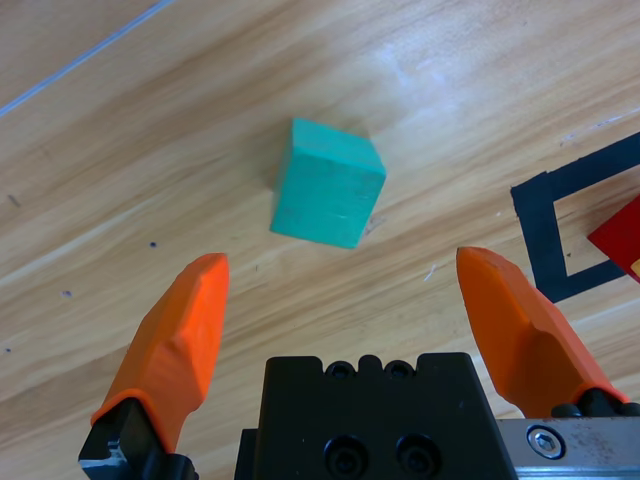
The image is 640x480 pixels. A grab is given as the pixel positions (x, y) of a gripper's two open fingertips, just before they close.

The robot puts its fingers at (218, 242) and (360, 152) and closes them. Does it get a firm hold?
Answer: No

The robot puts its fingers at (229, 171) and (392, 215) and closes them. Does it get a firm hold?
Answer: Yes

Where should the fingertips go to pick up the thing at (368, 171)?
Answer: [[232, 181], [412, 164]]

